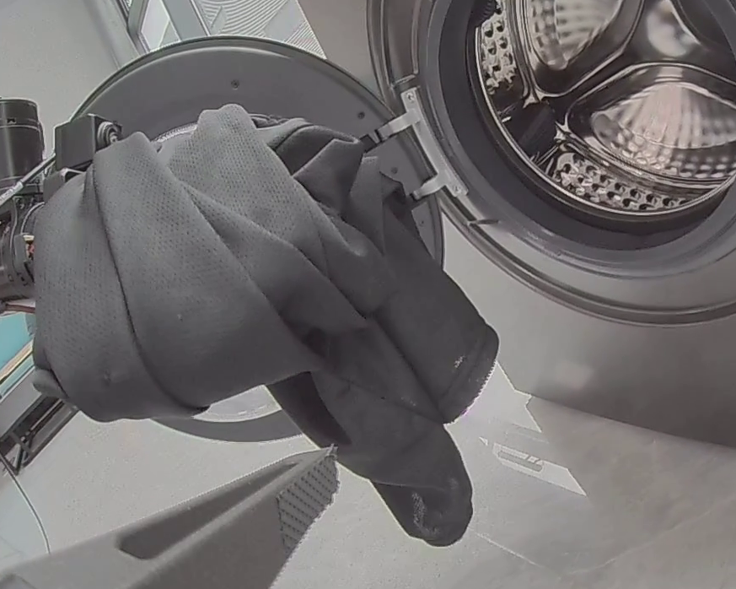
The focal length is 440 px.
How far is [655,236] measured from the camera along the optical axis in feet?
1.142

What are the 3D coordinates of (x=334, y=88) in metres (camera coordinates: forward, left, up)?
(0.416, 0.042, 0.199)

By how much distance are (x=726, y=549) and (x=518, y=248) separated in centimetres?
42.3

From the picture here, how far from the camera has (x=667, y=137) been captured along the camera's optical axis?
0.480m

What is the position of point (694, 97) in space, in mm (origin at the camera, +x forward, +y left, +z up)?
(419, -407, 255)

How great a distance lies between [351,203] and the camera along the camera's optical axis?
0.657 ft

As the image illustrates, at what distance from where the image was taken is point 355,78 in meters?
0.434

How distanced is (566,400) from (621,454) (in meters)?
0.121

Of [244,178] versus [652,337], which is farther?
[652,337]

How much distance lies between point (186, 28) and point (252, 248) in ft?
9.372

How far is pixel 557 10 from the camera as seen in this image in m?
0.505

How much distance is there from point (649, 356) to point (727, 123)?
0.332m

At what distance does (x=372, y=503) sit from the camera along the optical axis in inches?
29.22

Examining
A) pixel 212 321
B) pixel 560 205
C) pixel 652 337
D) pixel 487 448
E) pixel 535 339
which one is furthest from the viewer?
pixel 487 448

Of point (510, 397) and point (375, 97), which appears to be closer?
point (375, 97)

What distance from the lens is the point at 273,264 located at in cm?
16.7

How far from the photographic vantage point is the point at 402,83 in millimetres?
437

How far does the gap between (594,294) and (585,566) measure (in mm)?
335

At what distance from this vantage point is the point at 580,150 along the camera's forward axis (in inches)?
24.11

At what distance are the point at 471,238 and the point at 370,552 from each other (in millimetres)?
510

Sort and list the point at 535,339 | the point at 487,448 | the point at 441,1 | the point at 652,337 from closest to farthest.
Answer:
1. the point at 441,1
2. the point at 652,337
3. the point at 535,339
4. the point at 487,448

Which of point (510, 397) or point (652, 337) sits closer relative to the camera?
point (652, 337)

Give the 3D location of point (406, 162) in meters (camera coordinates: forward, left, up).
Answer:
(0.448, -0.036, 0.137)
